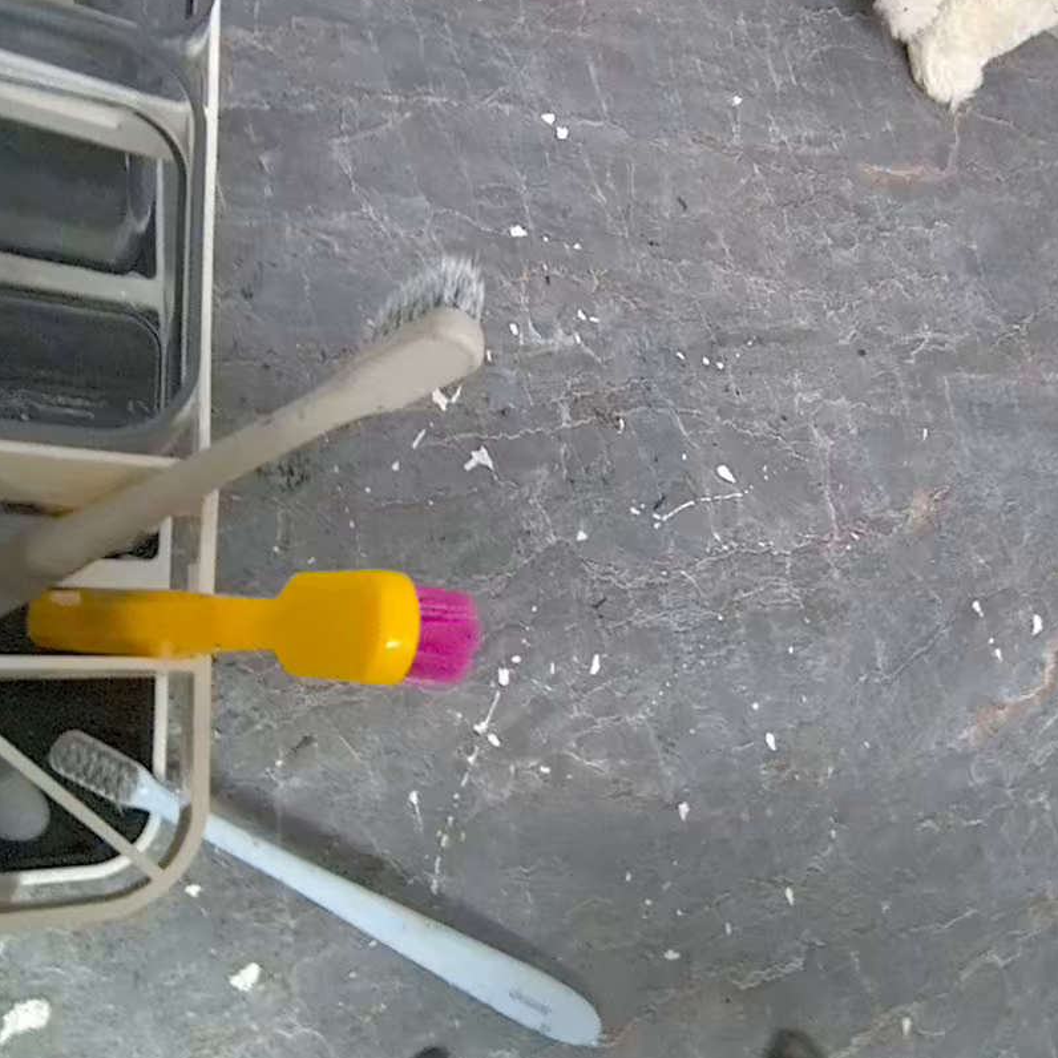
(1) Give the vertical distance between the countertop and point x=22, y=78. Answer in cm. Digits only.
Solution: 8.7
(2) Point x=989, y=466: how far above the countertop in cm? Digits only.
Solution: 0.0
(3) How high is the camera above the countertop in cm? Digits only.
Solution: 28.1
